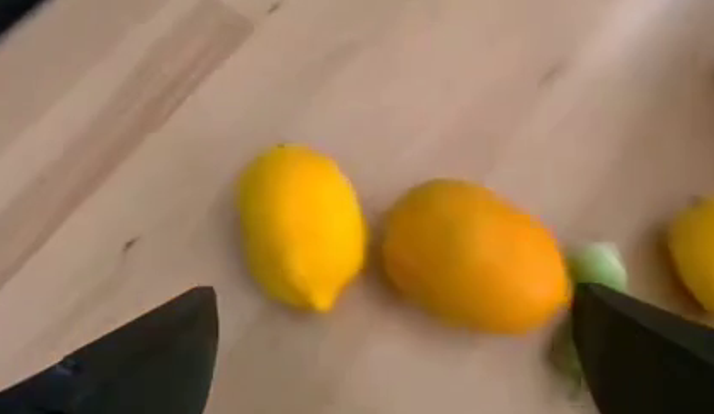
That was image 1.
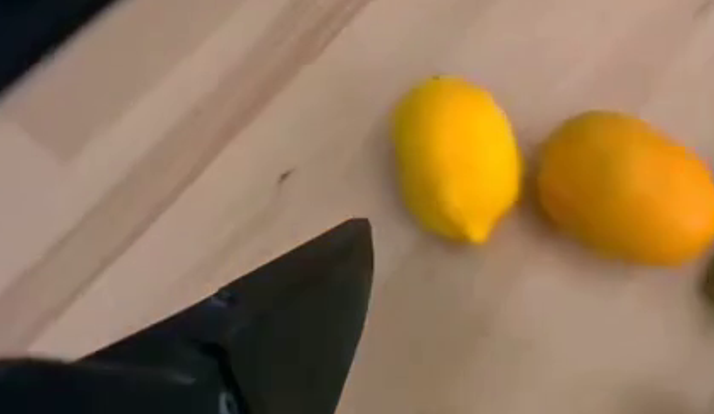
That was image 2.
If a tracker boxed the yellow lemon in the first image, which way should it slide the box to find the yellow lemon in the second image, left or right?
right
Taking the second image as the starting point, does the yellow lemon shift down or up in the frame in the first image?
down
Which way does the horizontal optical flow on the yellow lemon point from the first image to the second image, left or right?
right
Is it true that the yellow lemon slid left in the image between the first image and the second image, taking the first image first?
no
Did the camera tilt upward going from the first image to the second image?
no
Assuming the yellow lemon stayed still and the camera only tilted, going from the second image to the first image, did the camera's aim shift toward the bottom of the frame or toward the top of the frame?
toward the top of the frame
